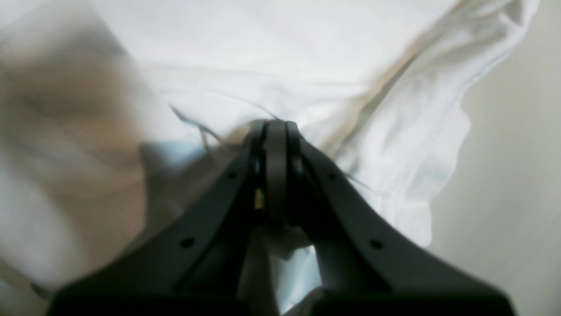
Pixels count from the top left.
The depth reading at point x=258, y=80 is 11.9 centimeters.
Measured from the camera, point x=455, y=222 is 17.4 centimeters away.
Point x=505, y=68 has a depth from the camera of 16.0 centimeters.
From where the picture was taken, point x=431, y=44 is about 14.3 centimeters away.
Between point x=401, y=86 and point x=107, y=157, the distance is 15.2 centimeters.
